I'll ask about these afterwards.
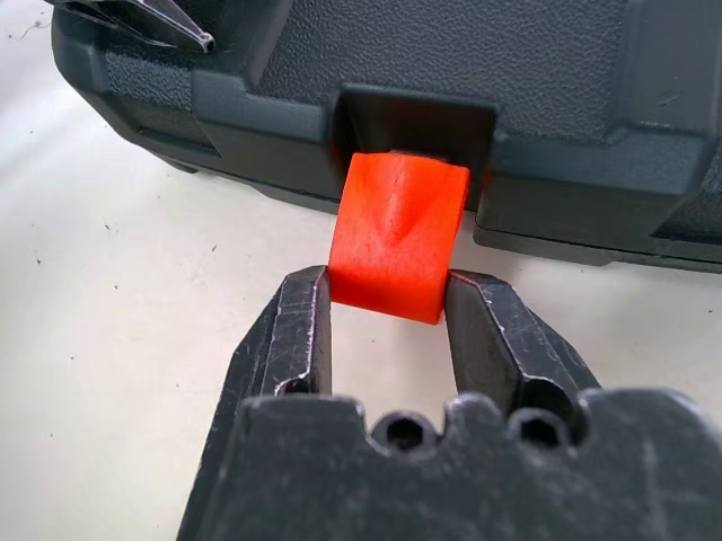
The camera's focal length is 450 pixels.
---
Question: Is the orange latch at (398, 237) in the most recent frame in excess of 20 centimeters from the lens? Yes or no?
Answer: No

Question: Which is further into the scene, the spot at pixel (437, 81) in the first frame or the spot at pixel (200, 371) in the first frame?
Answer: The spot at pixel (200, 371) in the first frame

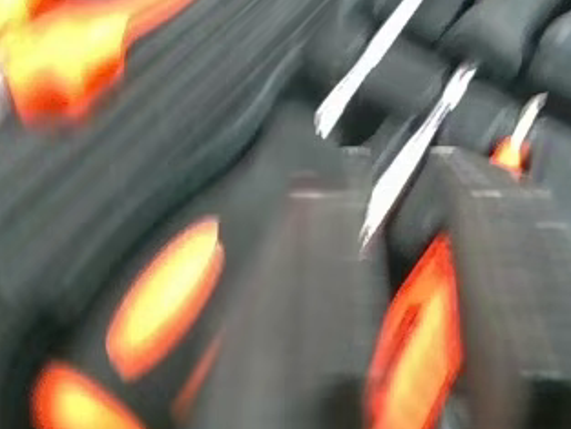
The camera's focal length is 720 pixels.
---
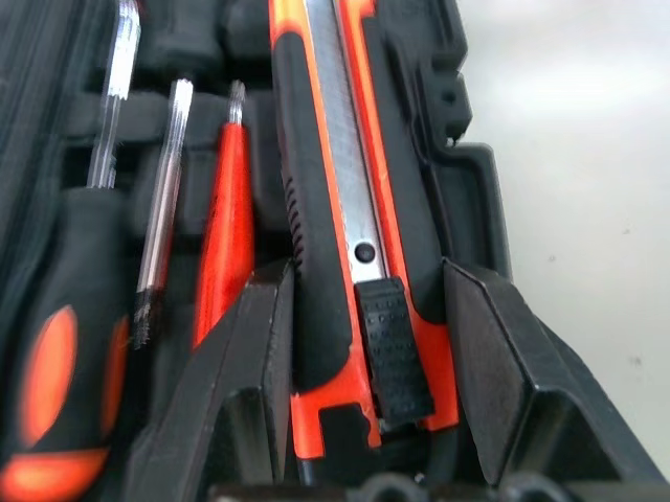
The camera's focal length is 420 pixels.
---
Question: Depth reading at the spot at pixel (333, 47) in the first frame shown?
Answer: Approximately 10 centimeters

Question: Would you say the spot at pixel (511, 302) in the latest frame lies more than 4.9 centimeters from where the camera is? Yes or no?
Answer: Yes

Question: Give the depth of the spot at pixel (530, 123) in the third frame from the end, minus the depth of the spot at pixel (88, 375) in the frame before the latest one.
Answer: -3 centimeters

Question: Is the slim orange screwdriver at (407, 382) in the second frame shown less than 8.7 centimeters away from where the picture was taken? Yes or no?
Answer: No

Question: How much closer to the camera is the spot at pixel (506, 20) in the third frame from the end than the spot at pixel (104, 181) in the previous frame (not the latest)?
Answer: 4 centimeters

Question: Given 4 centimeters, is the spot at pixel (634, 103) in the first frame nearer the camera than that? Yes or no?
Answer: No

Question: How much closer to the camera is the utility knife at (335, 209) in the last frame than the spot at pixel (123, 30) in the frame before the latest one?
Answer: 5 centimeters

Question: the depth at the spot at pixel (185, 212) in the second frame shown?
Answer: Approximately 14 centimeters

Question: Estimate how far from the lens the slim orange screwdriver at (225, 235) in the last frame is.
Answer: Approximately 10 centimeters

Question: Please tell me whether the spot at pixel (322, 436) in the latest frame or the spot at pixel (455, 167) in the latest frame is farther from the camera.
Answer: The spot at pixel (455, 167) in the latest frame

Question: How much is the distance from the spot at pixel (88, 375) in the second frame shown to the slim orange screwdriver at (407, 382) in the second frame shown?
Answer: Approximately 5 centimeters

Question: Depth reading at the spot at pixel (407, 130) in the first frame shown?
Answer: Approximately 11 centimeters

